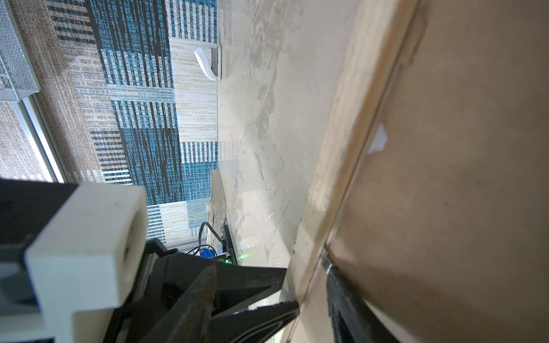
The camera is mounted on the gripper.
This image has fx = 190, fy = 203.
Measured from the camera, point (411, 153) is 6.4 cm away.
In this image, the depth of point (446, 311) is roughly 6.1 cm.
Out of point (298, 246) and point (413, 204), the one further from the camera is point (298, 246).
